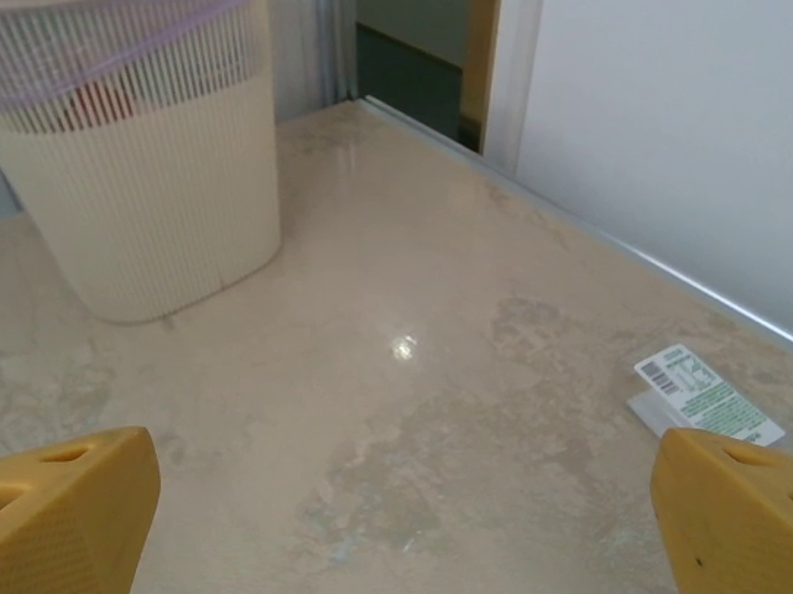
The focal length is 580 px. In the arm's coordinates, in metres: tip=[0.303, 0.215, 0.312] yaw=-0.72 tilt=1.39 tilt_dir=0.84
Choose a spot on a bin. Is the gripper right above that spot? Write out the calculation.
Bin: at (126, 148)
Where the gripper would land: below the picture
Offset right in the picture ≈ -0.196 m
Offset up in the picture ≈ 0.315 m
Picture right, in the arm's axes = (cos(yaw), sin(yaw)) = (cos(-0.72), sin(-0.72)) = (0.752, -0.659)
Picture up, in the arm's axes = (-sin(yaw), cos(yaw)) = (0.659, 0.752)
Move = offset right × picture right + offset up × picture up = -0.196 × (0.752, -0.659) + 0.315 × (0.659, 0.752) = (0.060, 0.366) m
New position = tip + move = (0.303, 0.215) + (0.060, 0.366) = (0.363, 0.581) m
Length of the move = √(0.060² + 0.366²) = 0.371 m
Lined up (within 0.02 m)? 0.371 ≥ 0.02, so no
